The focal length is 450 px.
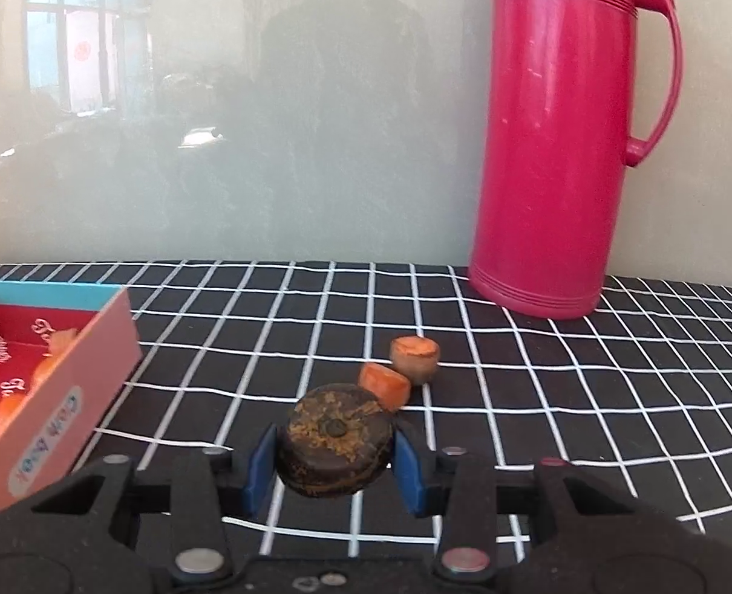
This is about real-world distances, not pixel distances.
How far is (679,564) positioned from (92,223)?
57.9 cm

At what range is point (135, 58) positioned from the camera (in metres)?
0.38

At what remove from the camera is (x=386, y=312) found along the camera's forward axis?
36.3 cm

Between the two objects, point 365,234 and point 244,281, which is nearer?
point 244,281

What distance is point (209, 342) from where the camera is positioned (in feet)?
1.02

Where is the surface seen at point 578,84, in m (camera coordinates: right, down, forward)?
(0.163, -0.163, 0.287)

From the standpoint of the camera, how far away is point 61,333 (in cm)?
25.5

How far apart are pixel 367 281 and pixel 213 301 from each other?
13.8 cm

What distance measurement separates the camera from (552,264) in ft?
1.15

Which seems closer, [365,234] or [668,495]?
[668,495]

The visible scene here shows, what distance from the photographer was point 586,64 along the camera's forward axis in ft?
0.92

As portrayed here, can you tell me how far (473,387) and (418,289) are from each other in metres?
0.14

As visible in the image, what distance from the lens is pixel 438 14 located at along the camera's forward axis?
0.37 metres

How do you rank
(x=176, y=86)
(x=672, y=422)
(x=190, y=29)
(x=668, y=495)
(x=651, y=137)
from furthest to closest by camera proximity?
(x=176, y=86), (x=190, y=29), (x=651, y=137), (x=672, y=422), (x=668, y=495)

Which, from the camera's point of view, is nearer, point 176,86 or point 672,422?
point 672,422

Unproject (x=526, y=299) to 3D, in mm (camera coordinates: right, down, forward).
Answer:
(136, 1, 364)

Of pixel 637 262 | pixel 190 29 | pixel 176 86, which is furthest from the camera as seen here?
pixel 637 262

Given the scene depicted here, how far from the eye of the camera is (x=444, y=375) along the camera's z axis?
0.29 m

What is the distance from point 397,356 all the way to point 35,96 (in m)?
0.51

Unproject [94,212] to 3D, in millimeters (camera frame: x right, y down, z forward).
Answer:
(-321, -106, 460)

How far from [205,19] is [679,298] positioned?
57.7cm

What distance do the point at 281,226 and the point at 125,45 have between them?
0.27 meters

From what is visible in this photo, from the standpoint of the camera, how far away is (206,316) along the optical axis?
1.138ft
